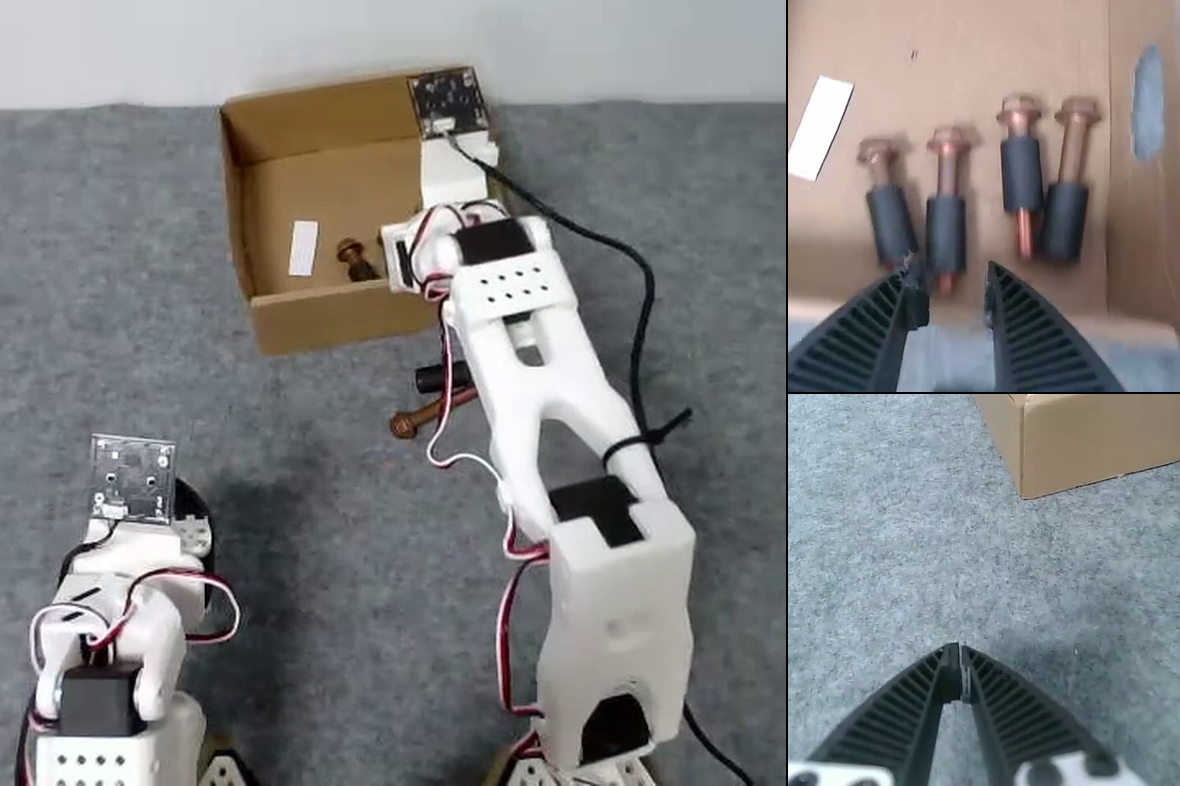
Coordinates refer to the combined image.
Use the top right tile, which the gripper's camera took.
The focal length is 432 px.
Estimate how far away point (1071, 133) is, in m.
0.20
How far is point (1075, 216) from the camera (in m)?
0.19
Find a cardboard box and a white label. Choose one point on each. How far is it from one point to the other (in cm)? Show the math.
Cardboard box: at (937, 30), depth ≈ 22.5 cm
White label: at (819, 127), depth ≈ 21.4 cm
Gap across the image ≈ 7.8 cm
Depth gap = 22.5 - 21.4 = 1.1 cm
Distance = sqrt(gap across the image^2 + depth gap^2) = sqrt(7.8^2 + 1.1^2) = 7.9 cm
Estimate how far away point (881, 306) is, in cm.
11.2
